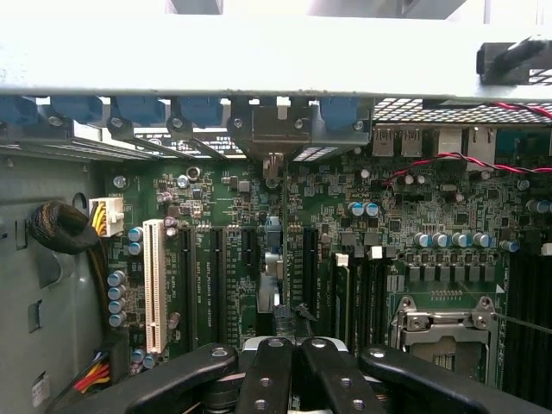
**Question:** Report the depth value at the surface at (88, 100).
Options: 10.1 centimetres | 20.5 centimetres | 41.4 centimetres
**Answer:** 10.1 centimetres

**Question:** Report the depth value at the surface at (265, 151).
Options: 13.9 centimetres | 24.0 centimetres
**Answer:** 13.9 centimetres

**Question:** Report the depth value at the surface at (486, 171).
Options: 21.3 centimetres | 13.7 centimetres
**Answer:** 21.3 centimetres

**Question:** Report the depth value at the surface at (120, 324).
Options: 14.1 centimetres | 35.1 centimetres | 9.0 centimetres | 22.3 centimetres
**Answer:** 22.3 centimetres

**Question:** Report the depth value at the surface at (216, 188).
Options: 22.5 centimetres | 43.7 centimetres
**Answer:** 22.5 centimetres

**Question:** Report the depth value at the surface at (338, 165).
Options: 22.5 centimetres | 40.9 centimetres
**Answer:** 22.5 centimetres

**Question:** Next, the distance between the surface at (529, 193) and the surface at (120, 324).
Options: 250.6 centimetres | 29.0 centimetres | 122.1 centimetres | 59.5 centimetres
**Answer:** 29.0 centimetres

